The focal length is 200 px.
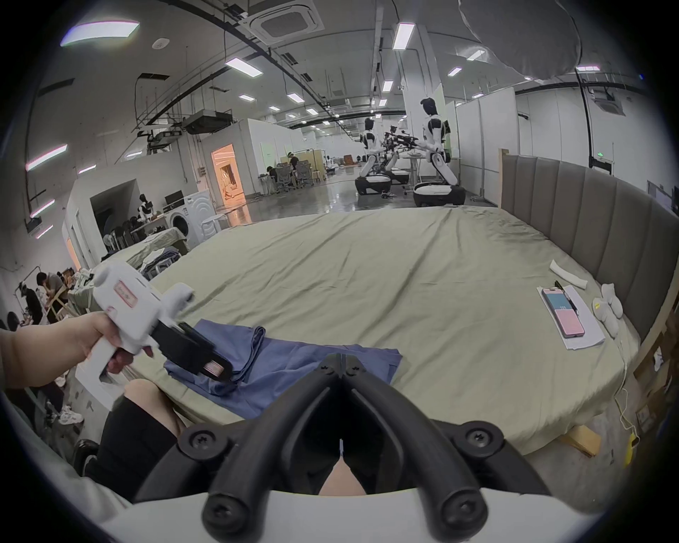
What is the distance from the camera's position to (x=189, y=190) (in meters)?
6.133

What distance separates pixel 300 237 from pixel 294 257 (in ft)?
0.678

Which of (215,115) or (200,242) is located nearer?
(200,242)

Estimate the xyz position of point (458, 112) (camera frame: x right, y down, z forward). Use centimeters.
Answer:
(238.1, -317.6, 271.7)

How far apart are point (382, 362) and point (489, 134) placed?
361.6cm

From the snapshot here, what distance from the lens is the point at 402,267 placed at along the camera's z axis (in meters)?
0.552

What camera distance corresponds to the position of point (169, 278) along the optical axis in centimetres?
76.0

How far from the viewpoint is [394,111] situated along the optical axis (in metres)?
6.204

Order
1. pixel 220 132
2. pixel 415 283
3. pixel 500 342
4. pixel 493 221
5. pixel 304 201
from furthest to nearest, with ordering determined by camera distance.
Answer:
pixel 220 132
pixel 304 201
pixel 493 221
pixel 415 283
pixel 500 342

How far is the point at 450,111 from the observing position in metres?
2.967

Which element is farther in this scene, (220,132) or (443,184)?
(220,132)

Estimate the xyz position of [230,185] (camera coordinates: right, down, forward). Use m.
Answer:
(-4.538, -3.598, 7.079)

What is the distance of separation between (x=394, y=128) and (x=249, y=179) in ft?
18.090

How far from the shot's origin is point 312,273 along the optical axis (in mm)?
595

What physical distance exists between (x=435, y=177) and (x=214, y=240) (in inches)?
218.75

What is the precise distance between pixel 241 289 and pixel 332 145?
27.011ft

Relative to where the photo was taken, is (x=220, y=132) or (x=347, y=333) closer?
(x=347, y=333)

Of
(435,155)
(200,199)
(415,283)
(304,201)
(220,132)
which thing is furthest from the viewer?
(220,132)

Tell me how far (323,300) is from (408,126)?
648.2cm

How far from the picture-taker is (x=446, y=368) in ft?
0.892

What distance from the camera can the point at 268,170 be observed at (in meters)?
6.560

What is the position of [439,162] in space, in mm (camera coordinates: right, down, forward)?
(1318, -1446, 2193)

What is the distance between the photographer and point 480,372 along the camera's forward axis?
0.248 meters
